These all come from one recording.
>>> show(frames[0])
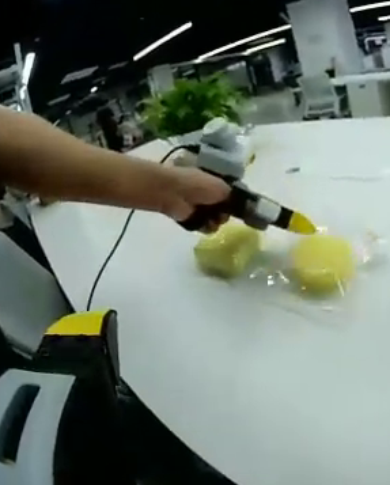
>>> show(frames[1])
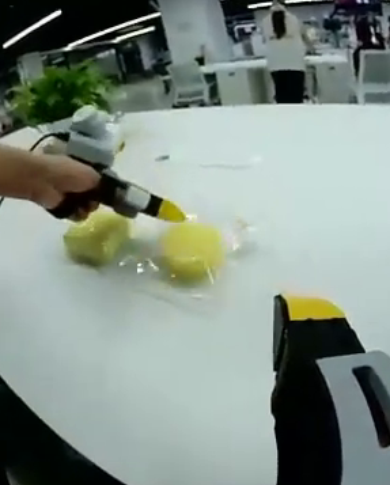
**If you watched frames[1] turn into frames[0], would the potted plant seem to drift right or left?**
right

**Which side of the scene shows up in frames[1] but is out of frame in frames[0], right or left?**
right

